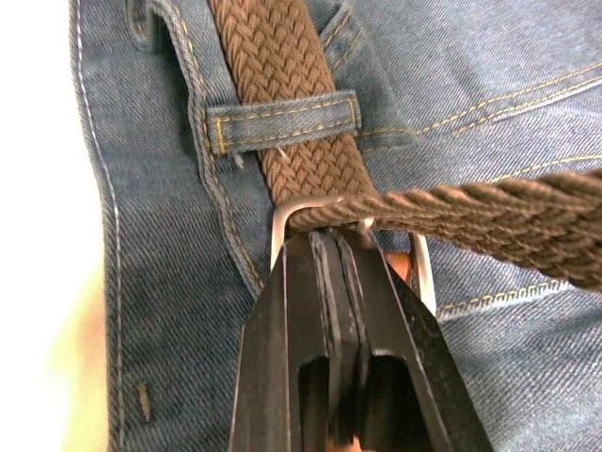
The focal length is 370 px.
Q1. How much extra distance from the camera does the spot at (485, 154) have compared with the buckle at (287, 216)?
A1. 2.2 cm farther.

Q2. Could you work out the distance between the spot at (485, 154) and the buckle at (287, 216)?
A2. Approximately 7.2 cm.

Q3. Need the closer of the spot at (482, 83) and the spot at (272, 161) to the camera.
A3. Should be the spot at (272, 161).

Q4. When you look at this photo, can you tell me which of the two, the spot at (28, 174) or the spot at (515, 158), is positioned farther away from the camera that took it?
A4. Farther: the spot at (515, 158)

